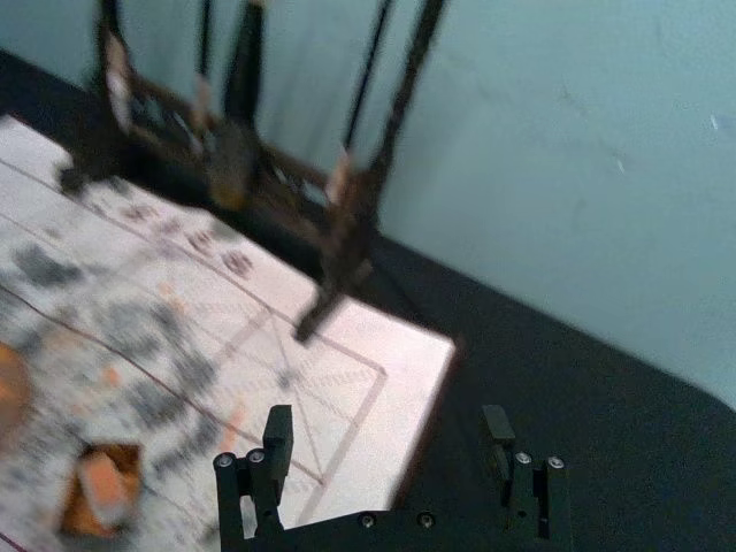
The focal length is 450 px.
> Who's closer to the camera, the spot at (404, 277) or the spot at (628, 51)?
spot at (628, 51)
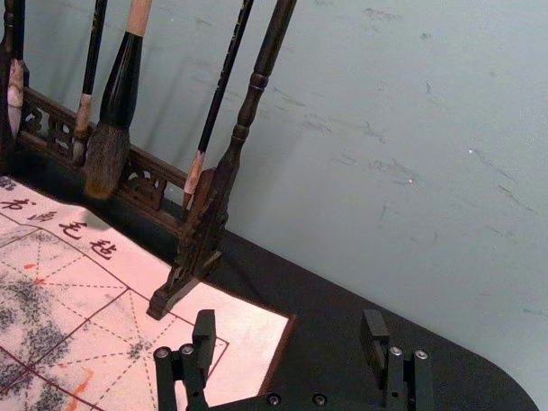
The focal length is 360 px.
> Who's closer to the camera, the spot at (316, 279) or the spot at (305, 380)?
spot at (305, 380)
